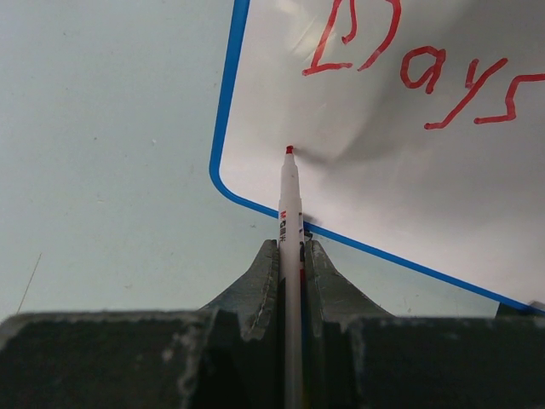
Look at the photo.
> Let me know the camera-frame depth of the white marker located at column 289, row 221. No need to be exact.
The estimated depth of the white marker located at column 289, row 221 from the camera is 0.14 metres.
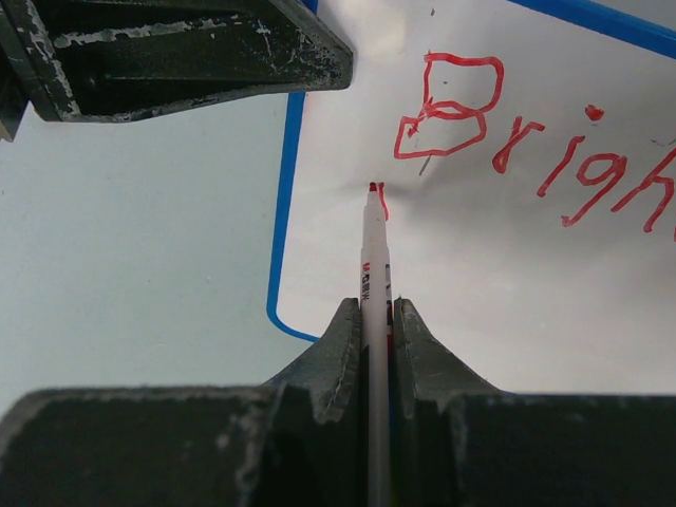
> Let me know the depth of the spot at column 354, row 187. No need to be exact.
The estimated depth of the spot at column 354, row 187 from the camera is 0.18 metres.
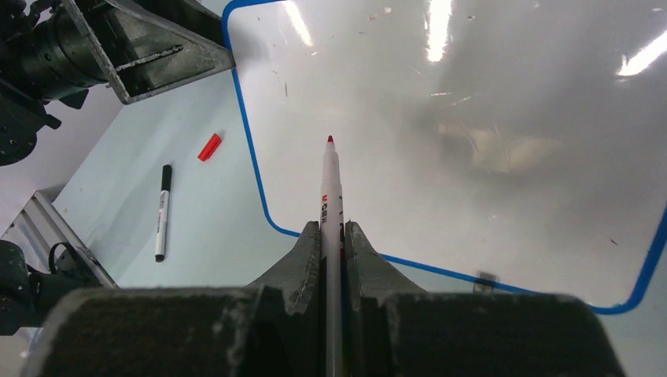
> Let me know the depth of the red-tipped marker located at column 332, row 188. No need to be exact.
The estimated depth of the red-tipped marker located at column 332, row 188 from the camera is 0.15 metres.
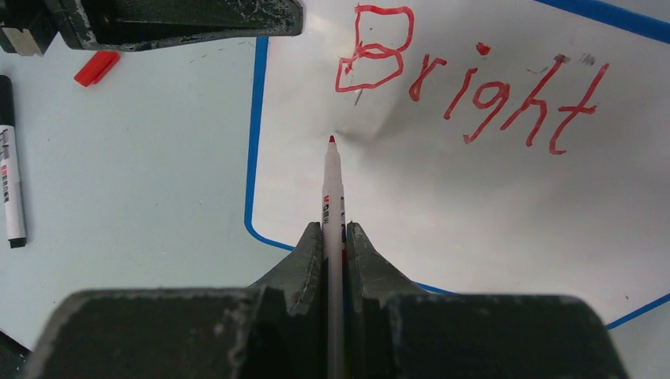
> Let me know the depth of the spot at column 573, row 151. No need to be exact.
The estimated depth of the spot at column 573, row 151 from the camera is 0.17 metres.
